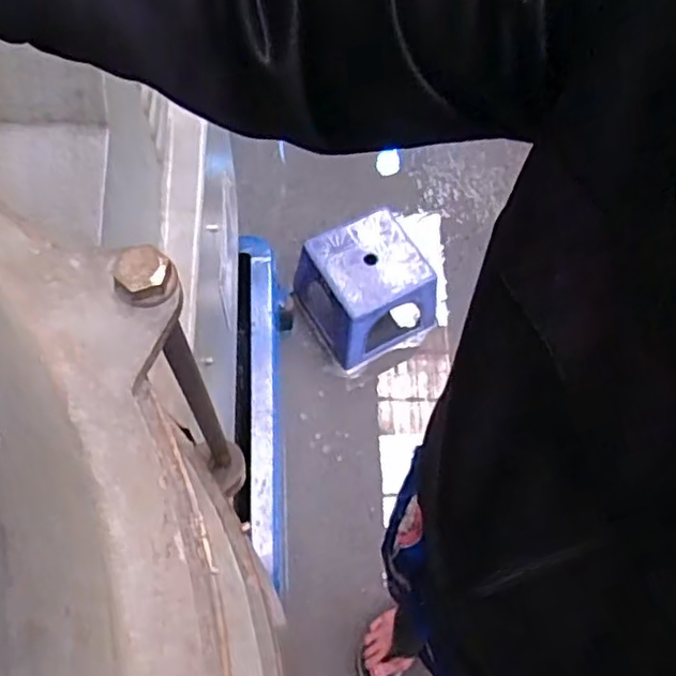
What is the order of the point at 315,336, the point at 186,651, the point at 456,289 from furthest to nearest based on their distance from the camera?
1. the point at 456,289
2. the point at 315,336
3. the point at 186,651

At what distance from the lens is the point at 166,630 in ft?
0.853

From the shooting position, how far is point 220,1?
0.304 metres

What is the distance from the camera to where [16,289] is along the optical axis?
1.065ft

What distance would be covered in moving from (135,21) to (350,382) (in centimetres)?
130.4

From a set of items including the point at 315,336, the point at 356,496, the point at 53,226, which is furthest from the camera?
the point at 315,336

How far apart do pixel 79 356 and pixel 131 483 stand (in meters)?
0.065

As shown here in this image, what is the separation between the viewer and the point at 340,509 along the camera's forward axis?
1408mm

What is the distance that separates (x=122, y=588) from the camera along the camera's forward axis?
26.8cm

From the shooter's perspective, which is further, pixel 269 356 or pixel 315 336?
pixel 315 336

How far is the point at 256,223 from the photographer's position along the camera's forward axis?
163.0cm

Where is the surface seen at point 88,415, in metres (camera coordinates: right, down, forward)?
(-0.108, 0.033, 0.298)

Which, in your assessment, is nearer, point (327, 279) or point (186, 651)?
point (186, 651)

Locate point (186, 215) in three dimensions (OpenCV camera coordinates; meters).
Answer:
(-0.155, -0.126, 0.708)

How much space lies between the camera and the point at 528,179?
286 mm

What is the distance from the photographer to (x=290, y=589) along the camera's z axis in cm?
130.3

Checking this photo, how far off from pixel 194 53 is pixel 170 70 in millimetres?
14

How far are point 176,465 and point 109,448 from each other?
29 millimetres

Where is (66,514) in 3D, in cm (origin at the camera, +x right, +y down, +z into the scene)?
(-10.7, 7.0, 27.1)

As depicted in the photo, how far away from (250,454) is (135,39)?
2.812 feet

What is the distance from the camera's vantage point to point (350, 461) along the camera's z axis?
1.467 metres

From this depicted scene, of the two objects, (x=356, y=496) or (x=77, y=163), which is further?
(x=356, y=496)

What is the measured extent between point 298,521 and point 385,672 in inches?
12.62
